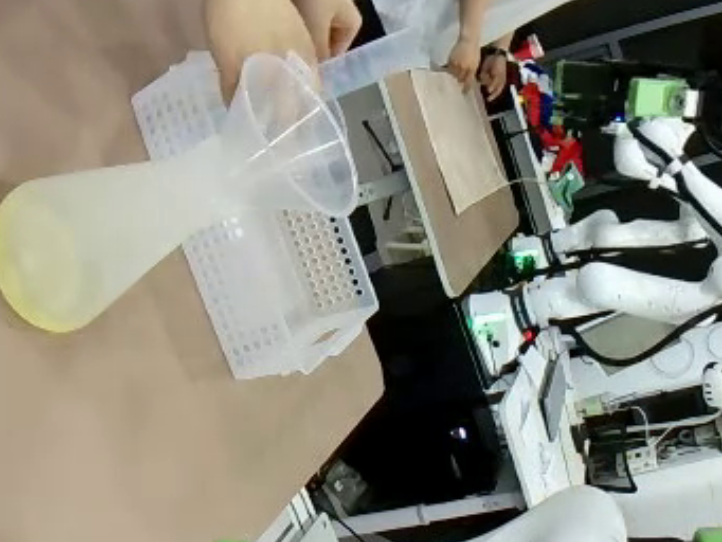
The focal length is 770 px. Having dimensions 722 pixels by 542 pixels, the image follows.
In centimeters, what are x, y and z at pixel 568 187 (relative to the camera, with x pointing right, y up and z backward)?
(115.6, 48.4, -418.9)

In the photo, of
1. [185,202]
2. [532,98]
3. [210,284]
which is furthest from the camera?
[532,98]

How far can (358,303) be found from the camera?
826 millimetres

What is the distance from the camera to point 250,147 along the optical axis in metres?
0.41

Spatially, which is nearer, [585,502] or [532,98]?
[585,502]

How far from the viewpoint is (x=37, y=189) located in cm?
48.5

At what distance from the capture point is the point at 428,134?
1980 mm

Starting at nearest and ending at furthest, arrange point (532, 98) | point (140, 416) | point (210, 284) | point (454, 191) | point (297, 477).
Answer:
point (140, 416), point (210, 284), point (297, 477), point (454, 191), point (532, 98)

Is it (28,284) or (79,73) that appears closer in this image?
(28,284)

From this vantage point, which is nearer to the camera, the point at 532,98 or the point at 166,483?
the point at 166,483

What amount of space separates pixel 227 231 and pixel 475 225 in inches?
60.61

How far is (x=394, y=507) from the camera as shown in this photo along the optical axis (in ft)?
8.22

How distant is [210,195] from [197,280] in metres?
0.26

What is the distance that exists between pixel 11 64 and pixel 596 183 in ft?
15.13

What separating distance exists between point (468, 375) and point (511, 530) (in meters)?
1.15

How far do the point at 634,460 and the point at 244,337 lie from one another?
4607 mm

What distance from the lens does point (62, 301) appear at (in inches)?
19.20

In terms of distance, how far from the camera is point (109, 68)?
0.62 metres

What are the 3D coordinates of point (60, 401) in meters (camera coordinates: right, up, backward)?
(-0.202, -0.082, -0.479)

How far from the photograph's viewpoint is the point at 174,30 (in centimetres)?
74.2

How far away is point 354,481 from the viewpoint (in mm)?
2468

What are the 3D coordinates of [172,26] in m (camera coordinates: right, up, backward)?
(-0.195, 0.248, -0.739)

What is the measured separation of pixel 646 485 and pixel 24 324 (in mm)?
4736
